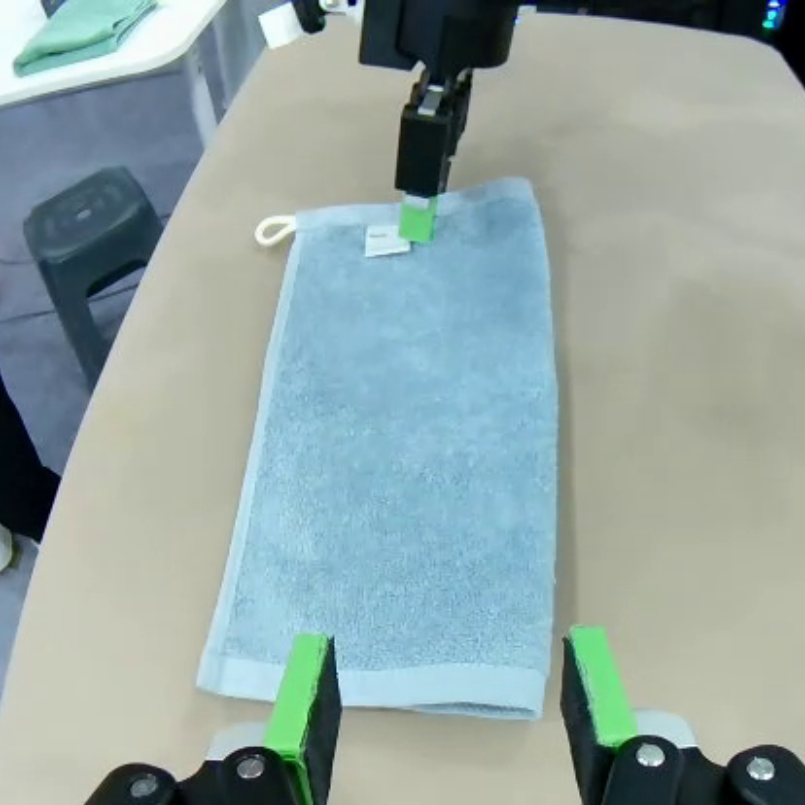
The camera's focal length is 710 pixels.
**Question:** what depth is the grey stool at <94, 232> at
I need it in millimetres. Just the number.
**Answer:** 1217

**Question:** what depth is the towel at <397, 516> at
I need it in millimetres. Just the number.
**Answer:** 370

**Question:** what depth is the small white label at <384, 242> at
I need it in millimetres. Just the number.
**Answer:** 477

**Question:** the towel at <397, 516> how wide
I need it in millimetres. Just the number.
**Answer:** 172

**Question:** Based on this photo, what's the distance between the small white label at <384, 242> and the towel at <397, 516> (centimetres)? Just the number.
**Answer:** 21.6

